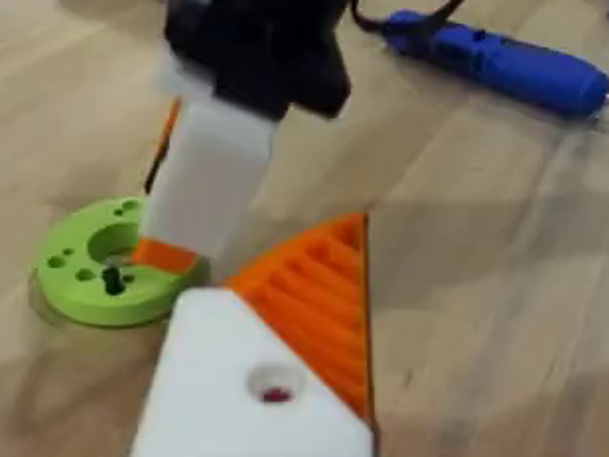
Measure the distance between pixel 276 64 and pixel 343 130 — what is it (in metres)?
0.293

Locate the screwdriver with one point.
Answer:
(503, 58)

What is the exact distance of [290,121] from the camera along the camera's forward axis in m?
0.551

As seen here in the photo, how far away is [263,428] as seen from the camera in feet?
0.343

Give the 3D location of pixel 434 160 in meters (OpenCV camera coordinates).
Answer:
(0.095, -0.050, 0.516)

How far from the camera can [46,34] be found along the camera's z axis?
2.113 feet

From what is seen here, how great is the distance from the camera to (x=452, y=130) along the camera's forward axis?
0.550 metres

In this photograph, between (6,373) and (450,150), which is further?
(450,150)

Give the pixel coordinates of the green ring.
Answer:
(115, 261)

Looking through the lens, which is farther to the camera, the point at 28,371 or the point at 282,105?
the point at 28,371

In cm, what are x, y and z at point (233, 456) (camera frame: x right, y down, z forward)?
(-0.9, 3.1, 10.0)

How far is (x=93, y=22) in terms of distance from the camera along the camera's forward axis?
66.7 cm

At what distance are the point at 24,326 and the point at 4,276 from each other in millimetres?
42

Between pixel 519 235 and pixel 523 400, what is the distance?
0.133 m

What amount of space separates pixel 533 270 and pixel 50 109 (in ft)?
1.200

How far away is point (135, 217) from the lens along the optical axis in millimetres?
420

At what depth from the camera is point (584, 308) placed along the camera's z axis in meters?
0.404

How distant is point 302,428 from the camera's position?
10.5cm

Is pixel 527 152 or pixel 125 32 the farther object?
pixel 125 32
